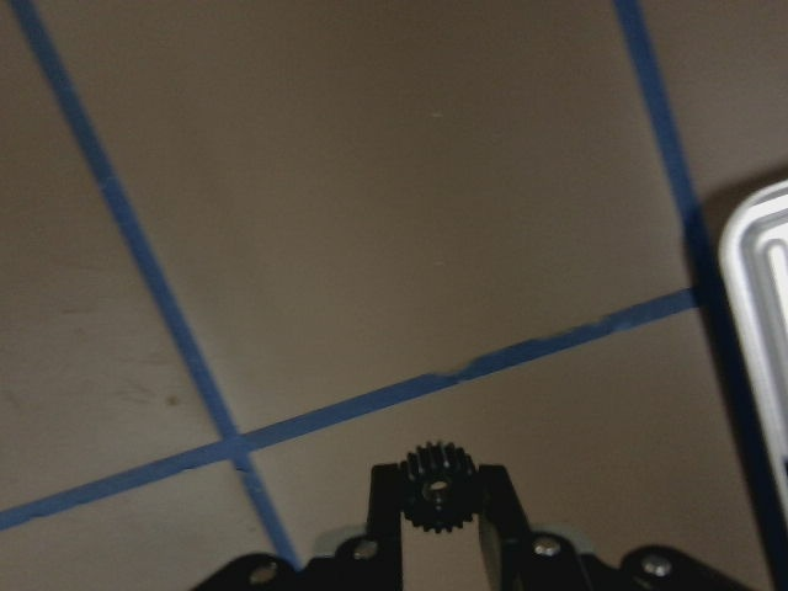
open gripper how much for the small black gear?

approx. 0.7 in

